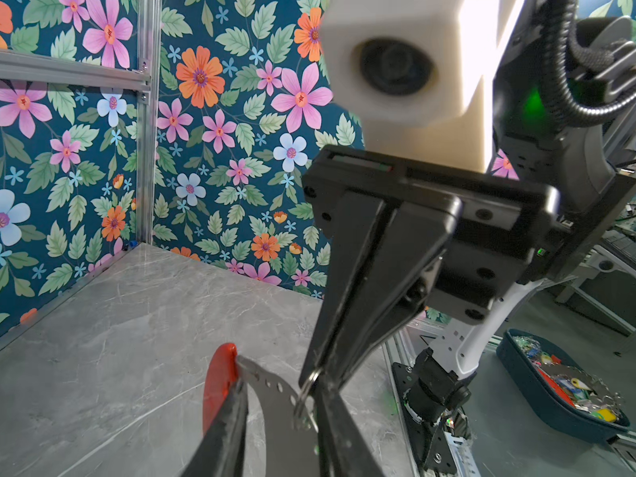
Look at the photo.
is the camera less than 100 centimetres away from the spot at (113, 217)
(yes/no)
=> Yes
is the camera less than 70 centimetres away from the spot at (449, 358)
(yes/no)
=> Yes
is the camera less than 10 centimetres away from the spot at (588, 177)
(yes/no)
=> No
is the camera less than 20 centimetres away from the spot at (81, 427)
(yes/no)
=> No
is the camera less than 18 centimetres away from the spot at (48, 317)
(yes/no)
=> No
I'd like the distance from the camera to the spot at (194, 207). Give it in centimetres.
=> 73.4 centimetres
